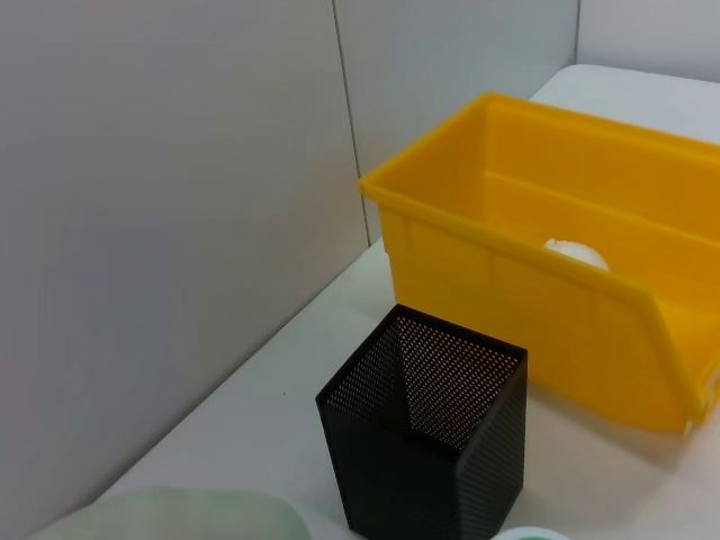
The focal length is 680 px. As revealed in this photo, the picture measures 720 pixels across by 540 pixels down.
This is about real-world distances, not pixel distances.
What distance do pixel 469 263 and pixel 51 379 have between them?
0.790 ft

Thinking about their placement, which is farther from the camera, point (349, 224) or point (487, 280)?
point (349, 224)

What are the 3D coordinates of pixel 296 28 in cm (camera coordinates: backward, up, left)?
(-43.0, 15.3, 3.5)

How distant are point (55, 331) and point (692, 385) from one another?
324 millimetres

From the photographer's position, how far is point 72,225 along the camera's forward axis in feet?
1.14

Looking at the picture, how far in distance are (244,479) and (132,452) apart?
2.96 inches

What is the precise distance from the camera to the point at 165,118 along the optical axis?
372 millimetres

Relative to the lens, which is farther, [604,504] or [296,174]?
[296,174]

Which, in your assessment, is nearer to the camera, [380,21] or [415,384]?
[415,384]

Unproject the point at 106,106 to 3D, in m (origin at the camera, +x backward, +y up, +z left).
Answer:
(-0.342, 0.083, 0.122)

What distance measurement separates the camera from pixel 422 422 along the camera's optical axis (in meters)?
0.40

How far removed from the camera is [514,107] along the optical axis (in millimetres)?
491

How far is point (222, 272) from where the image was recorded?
44.3cm

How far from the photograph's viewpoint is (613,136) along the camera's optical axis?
17.67 inches

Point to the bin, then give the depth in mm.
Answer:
(530, 269), 376 mm

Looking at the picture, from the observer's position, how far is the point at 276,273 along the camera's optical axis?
19.15 inches

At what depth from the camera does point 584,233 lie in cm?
49.5

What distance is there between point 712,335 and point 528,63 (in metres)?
0.38
